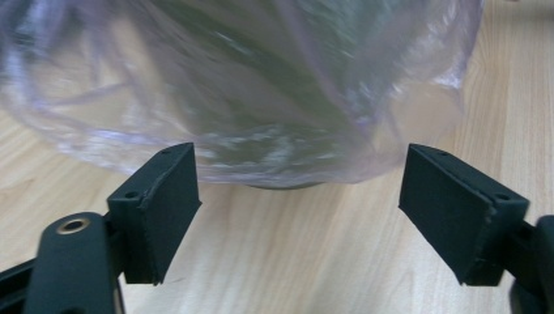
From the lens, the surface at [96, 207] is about 0.215 meters away.
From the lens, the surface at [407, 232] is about 0.187 meters away.
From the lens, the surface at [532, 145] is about 0.228 meters away.
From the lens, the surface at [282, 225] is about 0.195 meters away.
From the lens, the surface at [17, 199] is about 0.225 meters away.
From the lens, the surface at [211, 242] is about 0.190 meters away.
